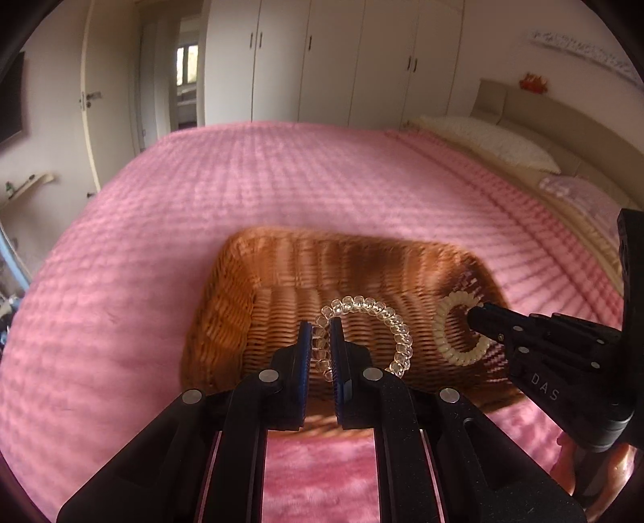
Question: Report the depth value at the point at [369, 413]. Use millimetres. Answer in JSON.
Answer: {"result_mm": 70}

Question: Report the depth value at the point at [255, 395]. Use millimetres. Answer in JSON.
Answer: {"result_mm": 66}

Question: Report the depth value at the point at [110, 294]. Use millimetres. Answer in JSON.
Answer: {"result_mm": 224}

